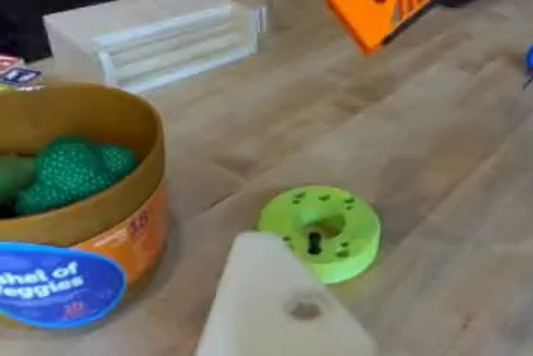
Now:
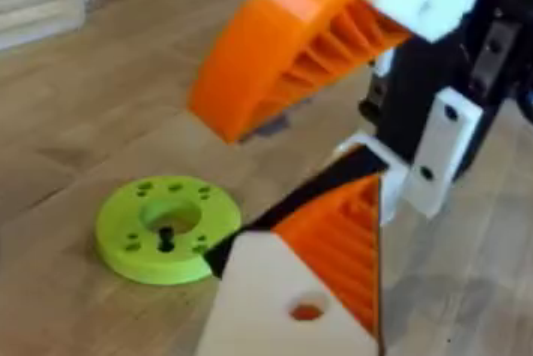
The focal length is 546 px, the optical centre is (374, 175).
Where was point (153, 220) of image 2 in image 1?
[305, 225]
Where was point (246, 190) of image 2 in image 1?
[388, 204]
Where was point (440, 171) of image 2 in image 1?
moved
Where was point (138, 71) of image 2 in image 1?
[298, 92]
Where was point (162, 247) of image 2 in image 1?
[311, 249]
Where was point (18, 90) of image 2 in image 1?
[202, 109]
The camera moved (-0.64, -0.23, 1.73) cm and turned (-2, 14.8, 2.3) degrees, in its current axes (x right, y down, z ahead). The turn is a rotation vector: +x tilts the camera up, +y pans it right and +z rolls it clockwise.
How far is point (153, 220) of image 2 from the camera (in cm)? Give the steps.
Same point in image 1: (305, 225)
Lens distortion: small
Without the rotation = (305, 225) rotated by (2, -14.8, -2.3) degrees = (156, 214)
Disparity in y = 214 - 220 = -6 px, too small to triangulate
Estimated depth ~ 37.6 cm
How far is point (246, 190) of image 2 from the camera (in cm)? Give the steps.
Same point in image 1: (388, 204)
Lens distortion: small
Without the rotation = (388, 204) rotated by (2, -14.8, -2.3) degrees = (246, 188)
Disparity in y = 188 - 190 = -2 px, too small to triangulate
Estimated depth ~ 44.1 cm
